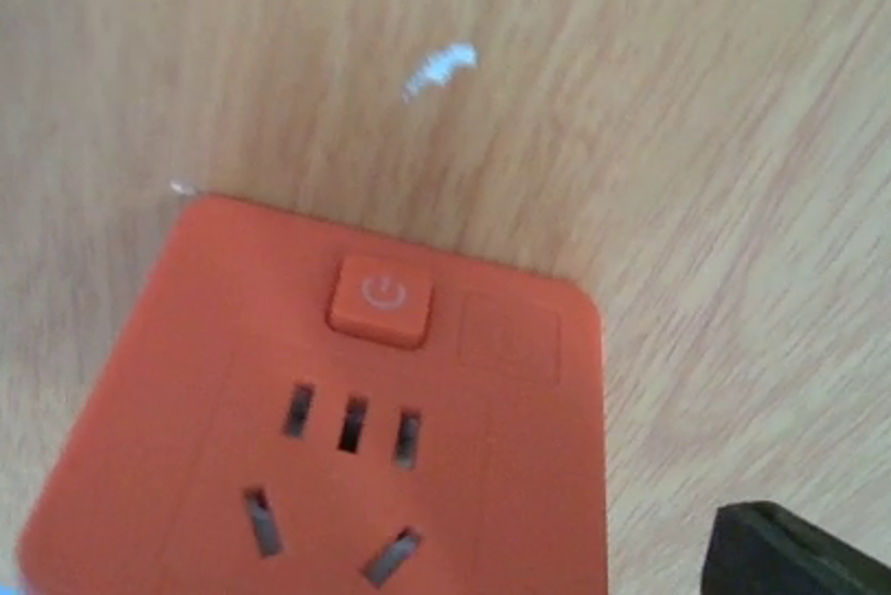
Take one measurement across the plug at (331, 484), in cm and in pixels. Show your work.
Actual size ~ 6.0 cm
Edges: (47, 484), (602, 484)
Apparent size = 602 - 47 = 555 px
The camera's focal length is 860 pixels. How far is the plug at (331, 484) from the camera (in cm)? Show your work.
Distance from the camera = focal length * actual size / apparent size = 860 * 6.0 / 555 = 9.3 cm
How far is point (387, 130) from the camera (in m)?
0.110
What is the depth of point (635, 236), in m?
0.113
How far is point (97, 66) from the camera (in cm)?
11.2
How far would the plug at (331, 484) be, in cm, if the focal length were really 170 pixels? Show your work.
Distance from the camera = focal length * actual size / apparent size = 170 * 6.0 / 555 = 1.8 cm
